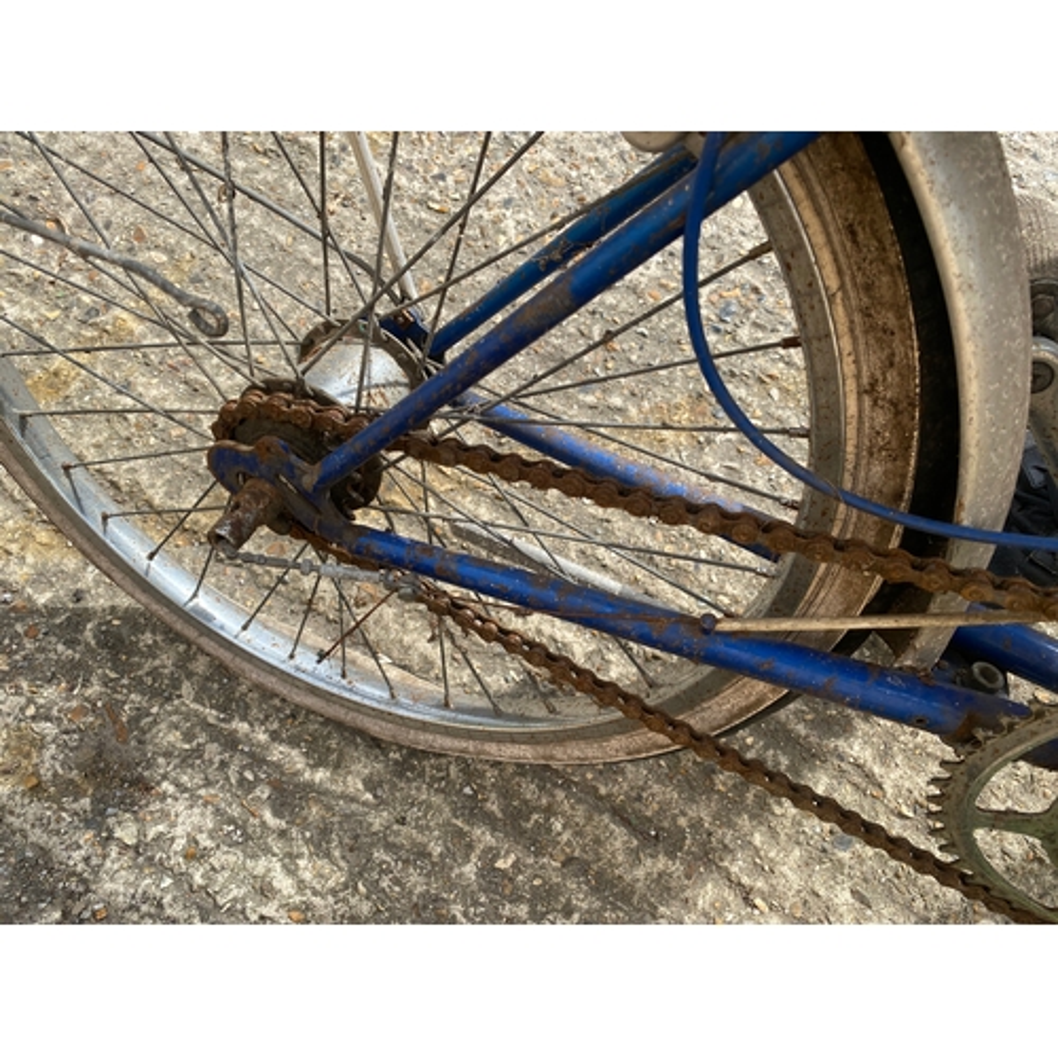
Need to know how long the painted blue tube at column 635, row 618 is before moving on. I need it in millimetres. 375 millimetres
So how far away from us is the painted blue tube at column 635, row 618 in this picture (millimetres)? 758 millimetres
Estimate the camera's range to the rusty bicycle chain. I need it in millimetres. 719 millimetres
